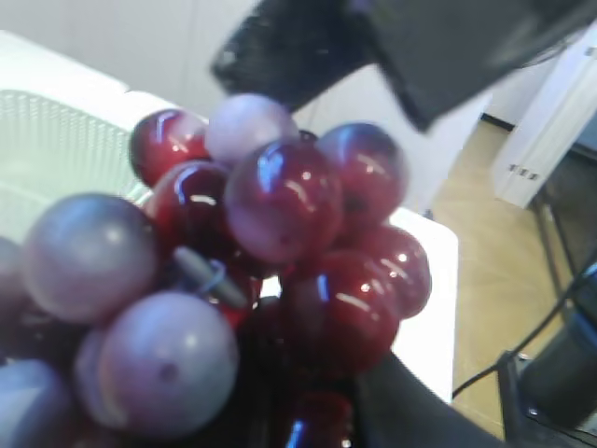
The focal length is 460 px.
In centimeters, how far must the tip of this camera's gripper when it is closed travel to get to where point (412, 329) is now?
44.9

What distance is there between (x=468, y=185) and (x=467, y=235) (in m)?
0.615

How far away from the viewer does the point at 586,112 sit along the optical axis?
2.419 m

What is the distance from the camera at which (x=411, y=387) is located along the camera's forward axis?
78 millimetres

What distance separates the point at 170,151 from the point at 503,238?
2.575 meters

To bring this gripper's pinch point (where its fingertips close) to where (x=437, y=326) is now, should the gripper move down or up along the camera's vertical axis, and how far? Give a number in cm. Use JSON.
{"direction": "down", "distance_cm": 11.0}

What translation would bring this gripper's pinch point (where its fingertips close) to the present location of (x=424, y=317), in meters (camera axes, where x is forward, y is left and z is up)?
(0.438, -0.151, -0.101)

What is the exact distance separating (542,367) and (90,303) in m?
0.483

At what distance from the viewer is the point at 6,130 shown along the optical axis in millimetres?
518

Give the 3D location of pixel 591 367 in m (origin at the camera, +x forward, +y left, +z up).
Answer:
(0.404, -0.256, -0.139)

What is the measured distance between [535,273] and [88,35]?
2.155 meters

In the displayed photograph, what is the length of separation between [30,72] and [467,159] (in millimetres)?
2926

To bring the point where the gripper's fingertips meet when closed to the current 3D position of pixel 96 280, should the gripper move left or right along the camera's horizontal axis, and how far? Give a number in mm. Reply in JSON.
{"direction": "left", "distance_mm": 34}

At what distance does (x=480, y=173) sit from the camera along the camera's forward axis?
10.093 ft

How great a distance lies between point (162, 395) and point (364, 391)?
1.27 inches

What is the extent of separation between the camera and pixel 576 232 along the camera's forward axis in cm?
262.1

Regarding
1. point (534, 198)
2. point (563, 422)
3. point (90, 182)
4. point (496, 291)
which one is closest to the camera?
point (563, 422)

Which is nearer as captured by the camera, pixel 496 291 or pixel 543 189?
pixel 496 291

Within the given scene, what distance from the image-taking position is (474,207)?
8.578 ft

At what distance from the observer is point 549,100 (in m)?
2.535

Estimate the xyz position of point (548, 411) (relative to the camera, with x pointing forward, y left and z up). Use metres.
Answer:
(0.439, -0.237, -0.192)

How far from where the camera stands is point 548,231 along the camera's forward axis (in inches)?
104.25

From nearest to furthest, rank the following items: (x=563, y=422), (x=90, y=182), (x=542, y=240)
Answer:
1. (x=563, y=422)
2. (x=90, y=182)
3. (x=542, y=240)

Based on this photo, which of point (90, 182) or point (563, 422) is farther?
point (90, 182)

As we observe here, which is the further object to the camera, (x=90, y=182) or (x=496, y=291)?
(x=496, y=291)

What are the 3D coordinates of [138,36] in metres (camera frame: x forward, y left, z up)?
(0.899, 0.312, 0.334)

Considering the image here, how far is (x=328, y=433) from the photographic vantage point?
83 millimetres
